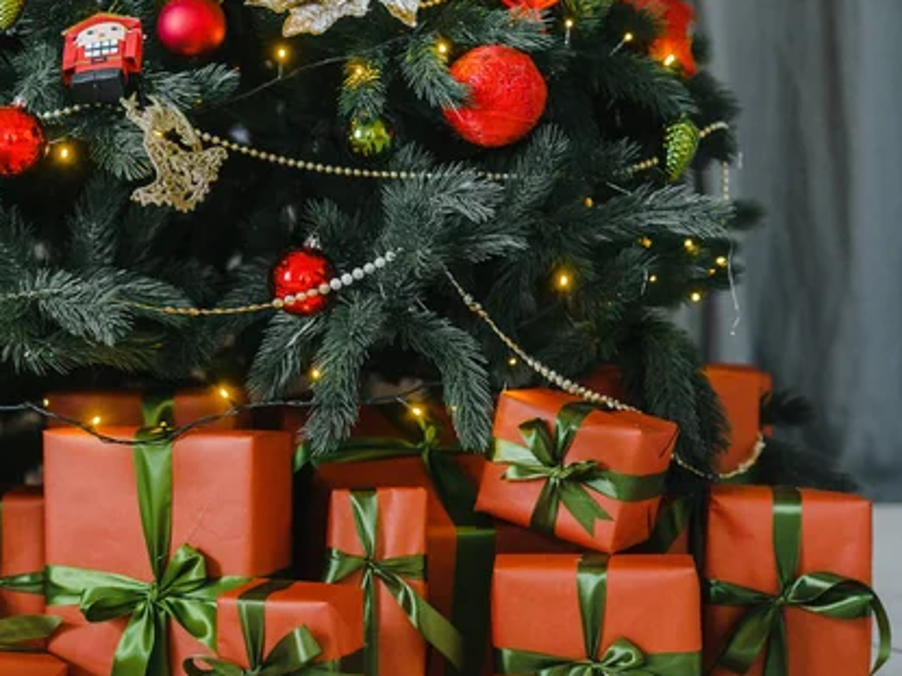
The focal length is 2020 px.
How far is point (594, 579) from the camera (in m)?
1.850
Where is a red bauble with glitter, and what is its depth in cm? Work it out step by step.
Location: (498, 96)
Opposite edges: (485, 144), (509, 48)
Size in the image = sqrt((509 - 485)^2 + (144 - 48)^2) = 99 px
Real size: about 9.5 cm
Distance from the camera = focal length * real size / size in the image = 2020 * 9.5 / 99 = 193.8 cm
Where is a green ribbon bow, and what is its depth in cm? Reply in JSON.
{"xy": [151, 596], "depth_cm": 191.5}
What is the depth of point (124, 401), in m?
2.047
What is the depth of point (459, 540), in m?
2.010
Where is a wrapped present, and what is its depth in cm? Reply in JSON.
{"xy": [153, 561], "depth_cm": 192.1}
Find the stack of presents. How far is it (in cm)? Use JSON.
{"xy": [298, 585], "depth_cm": 180.6}
